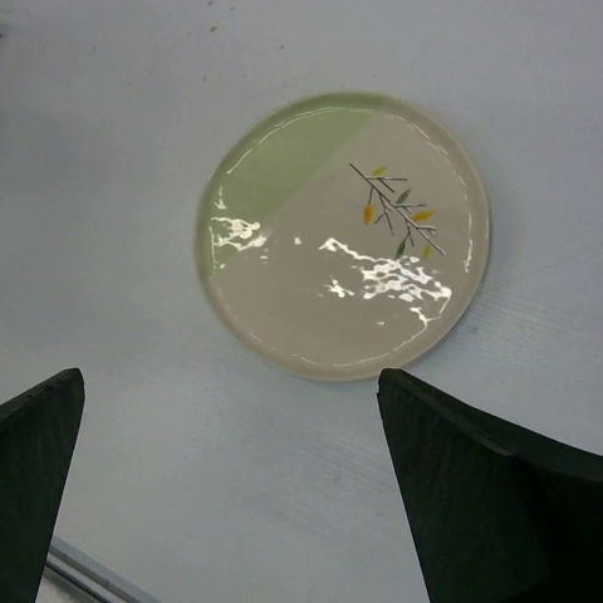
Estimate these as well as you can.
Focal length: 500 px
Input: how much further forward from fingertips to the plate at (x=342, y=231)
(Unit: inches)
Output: 8.4
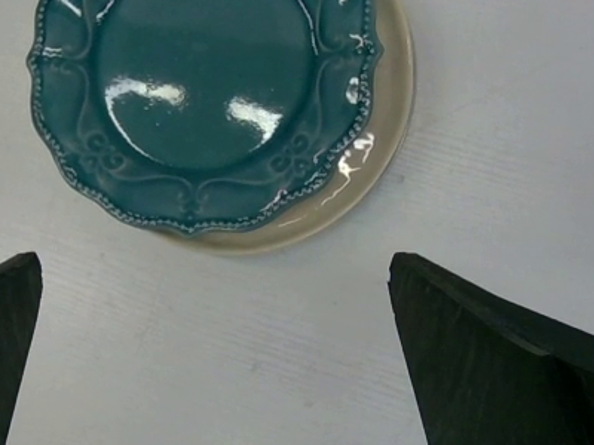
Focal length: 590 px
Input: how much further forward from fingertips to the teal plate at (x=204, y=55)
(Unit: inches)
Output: 7.8
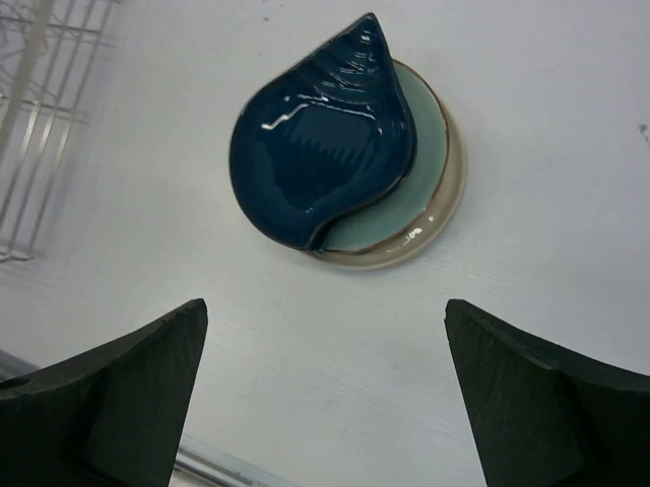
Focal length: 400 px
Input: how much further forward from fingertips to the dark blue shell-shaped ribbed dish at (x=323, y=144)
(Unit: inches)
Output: 8.6
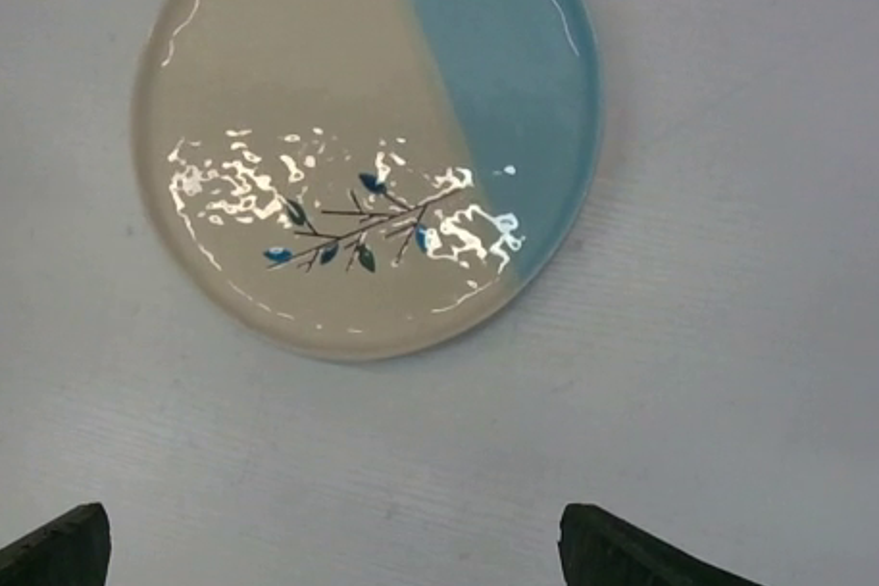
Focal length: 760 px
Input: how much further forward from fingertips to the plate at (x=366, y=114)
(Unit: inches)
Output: 9.5
